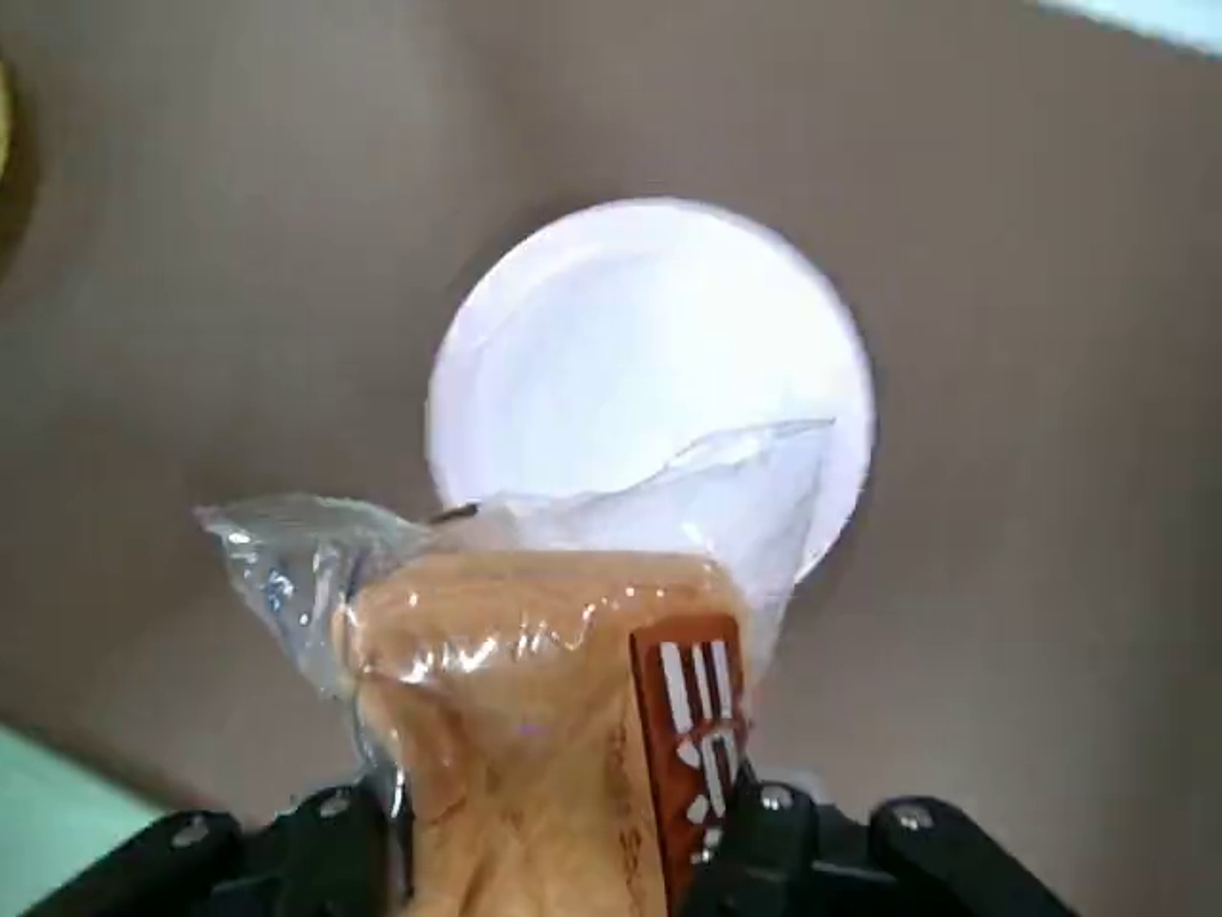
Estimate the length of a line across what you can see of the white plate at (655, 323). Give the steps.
Actual size: about 18.3 cm
Edge pixels: (449, 330), (873, 412)
Apparent size = sqrt((873 - 449)^2 + (412 - 330)^2) = 432 px
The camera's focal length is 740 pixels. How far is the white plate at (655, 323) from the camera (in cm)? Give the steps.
Depth = focal length * actual size / apparent size = 740 * 18.3 / 432 = 31.3 cm
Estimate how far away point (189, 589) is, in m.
0.326
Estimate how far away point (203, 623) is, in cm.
32.5
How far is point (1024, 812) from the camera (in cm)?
31.8
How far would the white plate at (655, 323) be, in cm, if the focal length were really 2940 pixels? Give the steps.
Depth = focal length * actual size / apparent size = 2940 * 18.3 / 432 = 124.5 cm
